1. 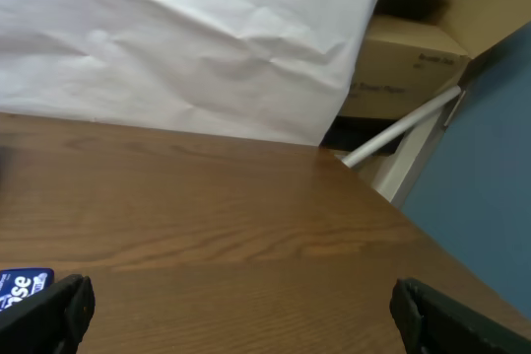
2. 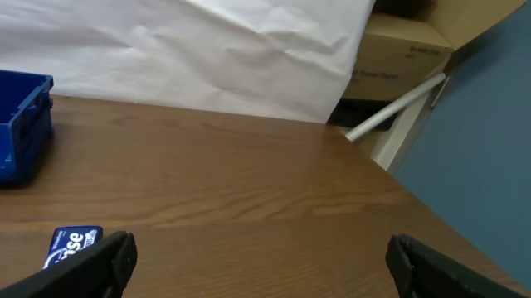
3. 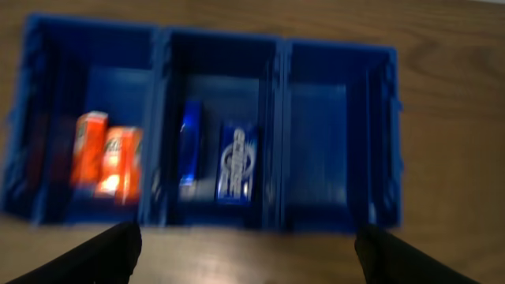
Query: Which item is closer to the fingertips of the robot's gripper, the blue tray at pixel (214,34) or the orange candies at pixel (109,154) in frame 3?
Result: the blue tray
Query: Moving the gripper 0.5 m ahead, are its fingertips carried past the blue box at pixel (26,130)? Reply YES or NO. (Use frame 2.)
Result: YES
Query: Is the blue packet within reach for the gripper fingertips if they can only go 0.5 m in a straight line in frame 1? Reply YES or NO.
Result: YES
